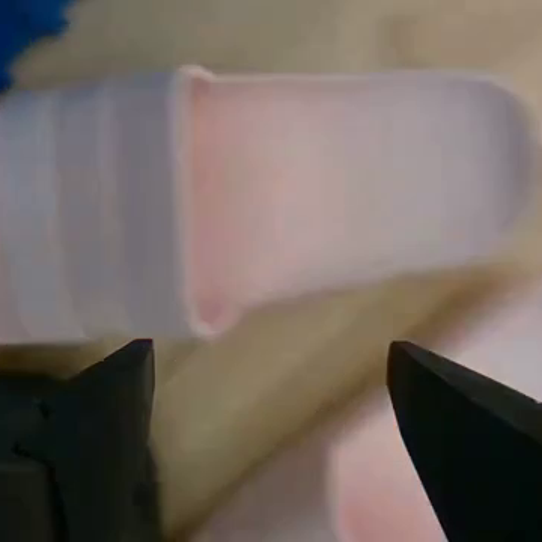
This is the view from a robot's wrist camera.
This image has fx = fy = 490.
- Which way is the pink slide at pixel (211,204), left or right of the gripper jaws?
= left
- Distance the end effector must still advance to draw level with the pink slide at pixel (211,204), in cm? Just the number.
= 11.6
